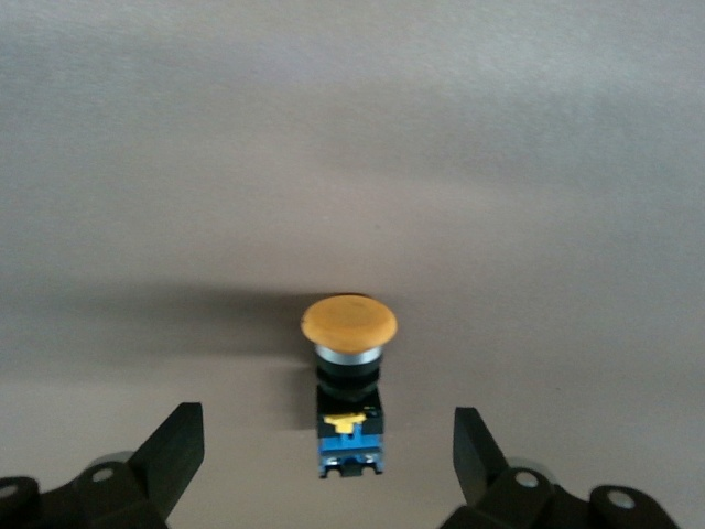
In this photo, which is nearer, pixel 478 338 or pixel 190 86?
pixel 190 86

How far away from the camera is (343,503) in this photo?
0.818 ft

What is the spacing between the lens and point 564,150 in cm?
17.7

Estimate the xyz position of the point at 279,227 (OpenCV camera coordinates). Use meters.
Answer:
(-0.032, -0.017, 0.180)

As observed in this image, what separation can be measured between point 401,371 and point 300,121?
0.128 metres

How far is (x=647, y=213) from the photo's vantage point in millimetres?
191

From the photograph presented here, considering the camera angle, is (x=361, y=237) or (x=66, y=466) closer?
(x=361, y=237)

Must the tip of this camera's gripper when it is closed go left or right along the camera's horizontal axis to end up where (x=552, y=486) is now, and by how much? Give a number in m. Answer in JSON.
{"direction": "right", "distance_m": 0.058}

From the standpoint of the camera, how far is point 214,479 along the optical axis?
233 millimetres

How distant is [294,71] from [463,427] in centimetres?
13.7

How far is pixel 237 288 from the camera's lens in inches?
7.44

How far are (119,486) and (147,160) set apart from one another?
0.116 metres

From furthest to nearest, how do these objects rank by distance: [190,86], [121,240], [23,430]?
[23,430]
[121,240]
[190,86]

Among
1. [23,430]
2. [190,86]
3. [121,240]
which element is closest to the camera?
[190,86]

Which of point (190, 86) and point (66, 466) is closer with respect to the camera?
point (190, 86)

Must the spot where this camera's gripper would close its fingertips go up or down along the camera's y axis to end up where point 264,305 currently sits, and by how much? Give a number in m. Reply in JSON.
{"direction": "up", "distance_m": 0.046}

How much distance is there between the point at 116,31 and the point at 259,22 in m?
0.049

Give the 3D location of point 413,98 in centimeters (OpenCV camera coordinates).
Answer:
(2.2, -6.5, 16.3)

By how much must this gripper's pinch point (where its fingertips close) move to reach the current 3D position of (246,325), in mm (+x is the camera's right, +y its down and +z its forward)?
(-40, -36, 33)

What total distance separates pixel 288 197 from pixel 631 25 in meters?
0.147

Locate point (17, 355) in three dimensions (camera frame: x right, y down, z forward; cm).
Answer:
(-15.4, 3.9, 19.2)

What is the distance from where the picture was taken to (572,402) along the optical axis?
233 millimetres

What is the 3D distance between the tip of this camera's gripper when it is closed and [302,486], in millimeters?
100

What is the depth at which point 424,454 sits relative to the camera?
0.239 metres

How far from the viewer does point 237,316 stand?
19.5 cm

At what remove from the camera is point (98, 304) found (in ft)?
0.610

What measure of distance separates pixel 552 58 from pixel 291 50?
99 mm
